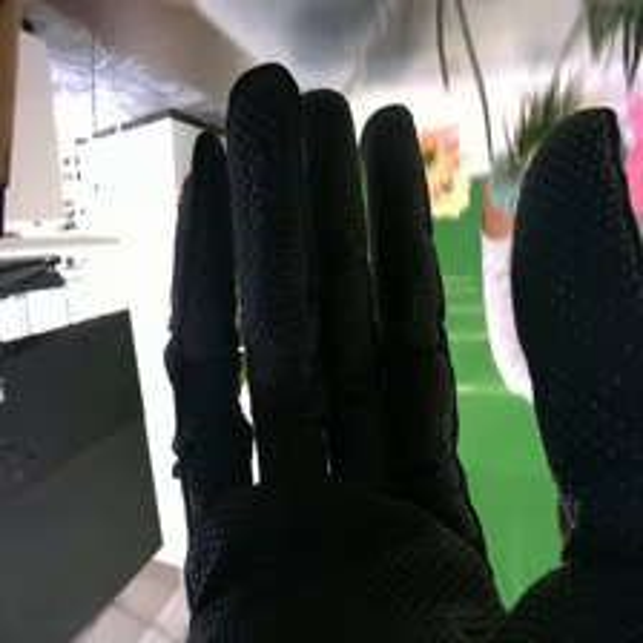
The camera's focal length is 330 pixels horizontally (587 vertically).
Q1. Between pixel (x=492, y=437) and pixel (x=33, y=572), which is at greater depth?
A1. pixel (x=492, y=437)

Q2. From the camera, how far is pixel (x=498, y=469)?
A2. ~1.23 m

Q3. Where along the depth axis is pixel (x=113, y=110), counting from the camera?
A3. ~2.31 m

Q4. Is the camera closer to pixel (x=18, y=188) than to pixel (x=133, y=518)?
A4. no

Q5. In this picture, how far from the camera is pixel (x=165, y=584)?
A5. ~3.03 m

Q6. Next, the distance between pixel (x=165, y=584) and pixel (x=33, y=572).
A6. ~2.86 m

